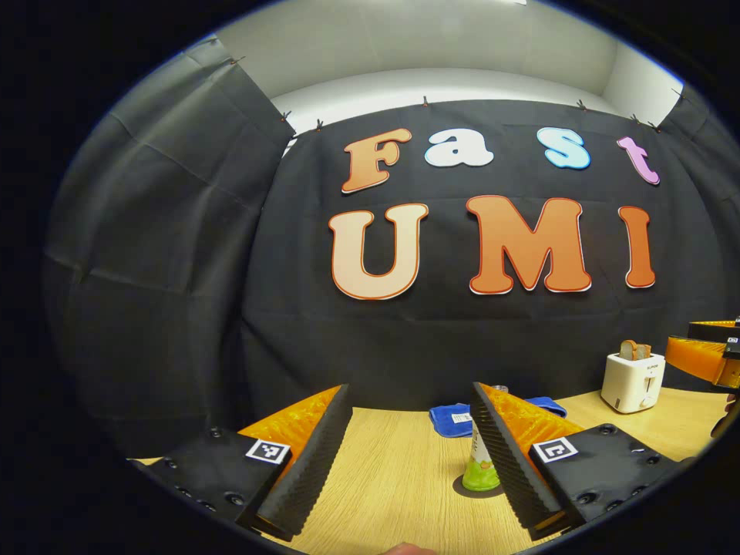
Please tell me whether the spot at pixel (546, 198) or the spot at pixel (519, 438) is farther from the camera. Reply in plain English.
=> The spot at pixel (546, 198), I'd say.
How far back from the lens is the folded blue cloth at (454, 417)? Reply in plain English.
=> The folded blue cloth at (454, 417) sits about 0.492 m away.
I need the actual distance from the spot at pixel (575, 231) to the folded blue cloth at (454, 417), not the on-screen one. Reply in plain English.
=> About 0.646 m.
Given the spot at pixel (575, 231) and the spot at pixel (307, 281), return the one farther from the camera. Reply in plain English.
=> The spot at pixel (307, 281) sits farther back.
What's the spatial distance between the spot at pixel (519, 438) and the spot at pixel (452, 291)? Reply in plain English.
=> Close to 0.531 m.
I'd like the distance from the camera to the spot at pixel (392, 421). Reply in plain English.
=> Around 0.525 m.
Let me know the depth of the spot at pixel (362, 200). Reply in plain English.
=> About 0.775 m.
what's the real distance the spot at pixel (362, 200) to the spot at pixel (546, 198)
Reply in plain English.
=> 0.577 m
